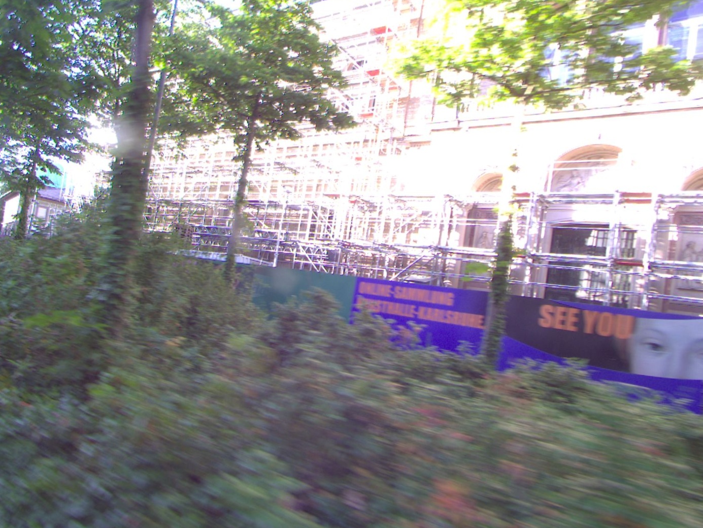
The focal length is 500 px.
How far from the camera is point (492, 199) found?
19107 millimetres

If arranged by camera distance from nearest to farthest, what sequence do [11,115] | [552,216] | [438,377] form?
[438,377] < [11,115] < [552,216]

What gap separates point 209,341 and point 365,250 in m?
17.4

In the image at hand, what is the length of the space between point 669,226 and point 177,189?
29.9 m

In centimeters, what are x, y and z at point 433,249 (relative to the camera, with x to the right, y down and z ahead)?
(312, -51, 1911)

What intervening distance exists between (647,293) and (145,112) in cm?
1538

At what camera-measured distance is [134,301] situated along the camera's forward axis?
396 centimetres

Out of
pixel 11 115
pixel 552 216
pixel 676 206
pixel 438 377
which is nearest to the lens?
pixel 438 377

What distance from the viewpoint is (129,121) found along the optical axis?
377cm

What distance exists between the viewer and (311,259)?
27604mm

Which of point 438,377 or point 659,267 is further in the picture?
point 659,267

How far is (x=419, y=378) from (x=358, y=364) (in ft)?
5.19

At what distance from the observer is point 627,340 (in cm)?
762

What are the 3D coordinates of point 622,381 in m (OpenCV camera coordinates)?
(4.08, 1.71, 7.56)

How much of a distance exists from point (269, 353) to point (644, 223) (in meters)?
17.2

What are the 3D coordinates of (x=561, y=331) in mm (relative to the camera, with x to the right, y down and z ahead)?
(3403, 1046, 8132)

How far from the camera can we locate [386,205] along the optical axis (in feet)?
68.0

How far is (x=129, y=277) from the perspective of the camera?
384cm

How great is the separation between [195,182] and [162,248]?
28038 mm

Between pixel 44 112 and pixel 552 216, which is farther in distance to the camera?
pixel 552 216

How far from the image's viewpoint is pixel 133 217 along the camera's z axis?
3.80 meters

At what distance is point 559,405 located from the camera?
5640mm

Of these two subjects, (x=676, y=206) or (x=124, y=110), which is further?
(x=676, y=206)
